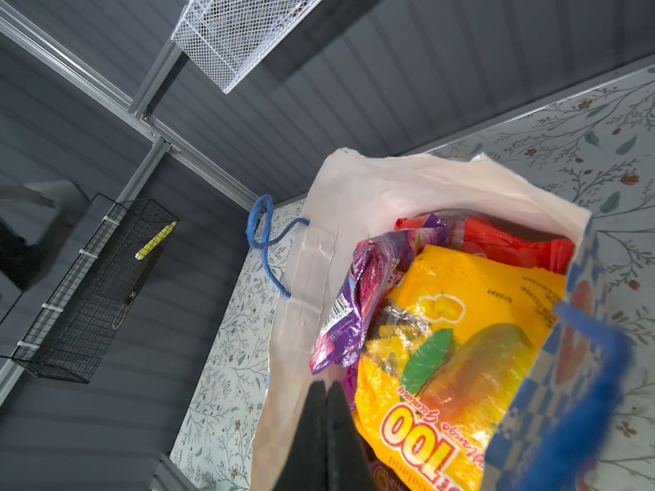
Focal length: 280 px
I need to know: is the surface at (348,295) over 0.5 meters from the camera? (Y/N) N
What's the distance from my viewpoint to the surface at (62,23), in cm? about 59.3 centimeters
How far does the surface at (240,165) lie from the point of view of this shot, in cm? about 87.5 centimeters
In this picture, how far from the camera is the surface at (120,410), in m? about 0.681 meters
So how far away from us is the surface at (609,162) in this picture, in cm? about 36.2 centimeters
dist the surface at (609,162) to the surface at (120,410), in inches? about 41.5 inches
